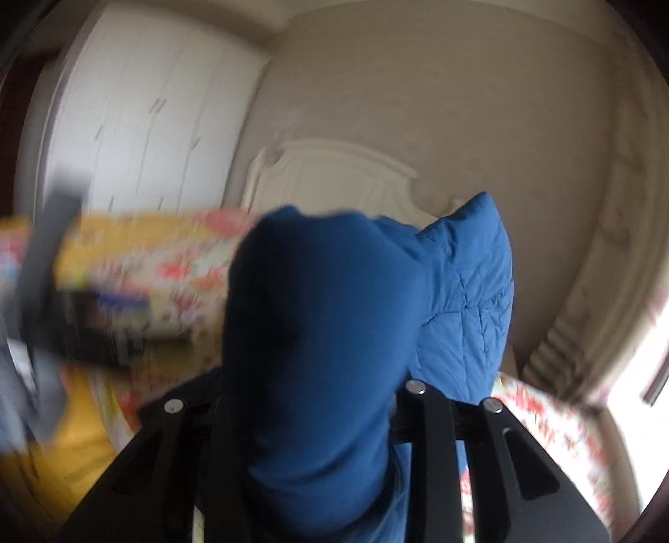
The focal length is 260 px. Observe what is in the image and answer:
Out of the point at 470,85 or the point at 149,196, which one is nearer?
the point at 470,85

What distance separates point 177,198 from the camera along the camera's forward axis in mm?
1832

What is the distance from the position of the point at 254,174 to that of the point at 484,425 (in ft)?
6.916

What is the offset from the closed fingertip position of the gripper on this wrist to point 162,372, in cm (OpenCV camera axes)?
(-22.6, 9.2, 13.7)

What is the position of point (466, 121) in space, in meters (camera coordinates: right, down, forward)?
(0.714, -0.823, 1.070)

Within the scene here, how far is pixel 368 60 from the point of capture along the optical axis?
129.4cm

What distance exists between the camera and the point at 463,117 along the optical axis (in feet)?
3.522

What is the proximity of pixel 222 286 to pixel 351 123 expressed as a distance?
143.3cm

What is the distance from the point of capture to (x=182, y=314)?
0.356 metres

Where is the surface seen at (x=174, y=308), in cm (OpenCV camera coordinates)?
(-25.9, 5.4, 36.0)

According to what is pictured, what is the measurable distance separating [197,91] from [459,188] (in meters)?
2.057

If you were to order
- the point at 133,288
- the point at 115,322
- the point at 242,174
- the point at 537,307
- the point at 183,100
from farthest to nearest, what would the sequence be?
the point at 242,174 → the point at 183,100 → the point at 537,307 → the point at 133,288 → the point at 115,322

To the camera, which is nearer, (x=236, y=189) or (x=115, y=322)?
(x=115, y=322)

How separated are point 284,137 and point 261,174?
34.0cm

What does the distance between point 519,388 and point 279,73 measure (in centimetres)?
257.4

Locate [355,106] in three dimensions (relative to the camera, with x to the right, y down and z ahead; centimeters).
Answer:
(14.4, -109.2, 140.7)

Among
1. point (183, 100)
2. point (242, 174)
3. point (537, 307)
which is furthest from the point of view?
point (242, 174)

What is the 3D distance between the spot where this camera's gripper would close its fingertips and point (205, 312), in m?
0.331

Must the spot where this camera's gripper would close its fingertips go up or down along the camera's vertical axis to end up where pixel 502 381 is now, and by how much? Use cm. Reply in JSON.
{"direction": "down", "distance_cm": 22.1}

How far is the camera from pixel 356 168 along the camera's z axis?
140.6cm

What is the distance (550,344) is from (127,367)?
126.4 centimetres

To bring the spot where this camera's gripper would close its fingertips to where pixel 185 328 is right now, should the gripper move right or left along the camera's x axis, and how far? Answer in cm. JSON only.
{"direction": "left", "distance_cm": 22.5}

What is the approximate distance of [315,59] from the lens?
1508 millimetres

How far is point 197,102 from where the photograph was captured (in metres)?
1.532

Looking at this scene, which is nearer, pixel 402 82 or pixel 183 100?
pixel 402 82

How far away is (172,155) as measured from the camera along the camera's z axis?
1.611 m

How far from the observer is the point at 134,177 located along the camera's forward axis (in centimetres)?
143.2
